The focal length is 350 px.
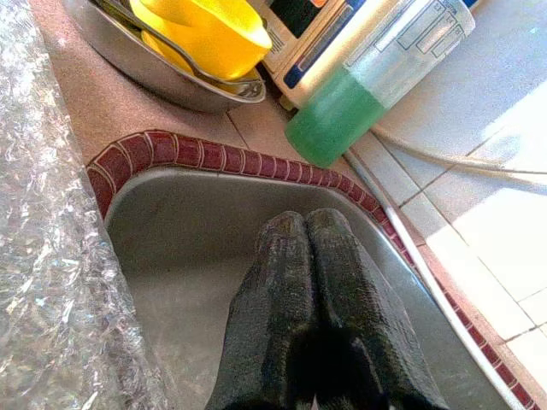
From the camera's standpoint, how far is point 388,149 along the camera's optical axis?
1.519ft

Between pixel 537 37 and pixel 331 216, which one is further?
pixel 537 37

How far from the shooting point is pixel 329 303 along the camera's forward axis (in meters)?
0.062

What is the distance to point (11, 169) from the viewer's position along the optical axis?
3.68 inches

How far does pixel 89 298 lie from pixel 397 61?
0.918 ft

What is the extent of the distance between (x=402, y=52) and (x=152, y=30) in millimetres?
191

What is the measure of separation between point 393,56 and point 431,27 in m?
0.033

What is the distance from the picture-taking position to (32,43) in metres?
0.137

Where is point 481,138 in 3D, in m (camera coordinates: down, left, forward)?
(-0.072, -0.245, 0.402)

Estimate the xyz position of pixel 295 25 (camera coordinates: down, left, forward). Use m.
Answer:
(-0.174, -0.022, 0.340)

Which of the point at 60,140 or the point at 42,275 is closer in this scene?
the point at 42,275

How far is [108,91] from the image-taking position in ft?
0.602

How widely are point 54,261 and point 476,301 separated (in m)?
0.441

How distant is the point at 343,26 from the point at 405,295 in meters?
0.273

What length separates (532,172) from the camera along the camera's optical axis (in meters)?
0.369

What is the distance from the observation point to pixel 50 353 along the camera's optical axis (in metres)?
0.071

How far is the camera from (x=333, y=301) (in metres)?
0.062

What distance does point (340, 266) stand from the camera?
0.222 feet

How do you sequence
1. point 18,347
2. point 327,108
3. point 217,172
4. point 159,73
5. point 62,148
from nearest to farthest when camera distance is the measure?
1. point 18,347
2. point 62,148
3. point 159,73
4. point 217,172
5. point 327,108

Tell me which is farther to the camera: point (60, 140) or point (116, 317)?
point (60, 140)

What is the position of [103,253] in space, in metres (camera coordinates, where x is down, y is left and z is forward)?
(0.015, 0.047, 0.095)

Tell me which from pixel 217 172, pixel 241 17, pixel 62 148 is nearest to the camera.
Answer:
pixel 62 148

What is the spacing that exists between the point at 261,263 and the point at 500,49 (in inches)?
18.09
